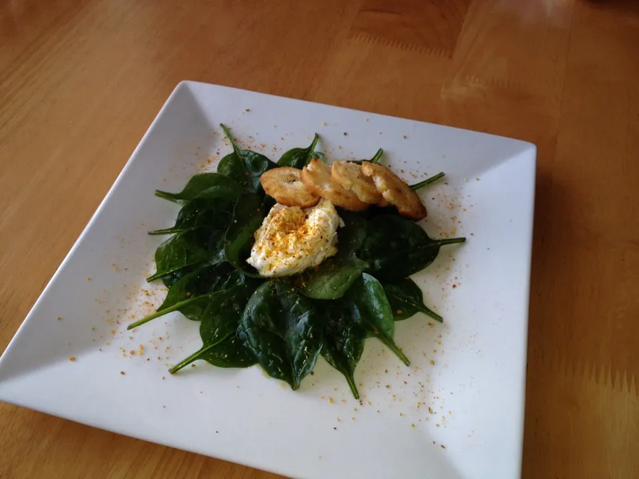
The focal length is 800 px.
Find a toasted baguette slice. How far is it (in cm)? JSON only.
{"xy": [329, 187], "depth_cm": 49.2}
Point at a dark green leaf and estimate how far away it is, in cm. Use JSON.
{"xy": [283, 331], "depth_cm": 46.4}
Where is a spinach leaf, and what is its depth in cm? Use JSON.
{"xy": [200, 299], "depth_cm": 47.5}
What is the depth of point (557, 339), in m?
0.477
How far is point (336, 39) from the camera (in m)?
0.654
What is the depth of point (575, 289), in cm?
49.5
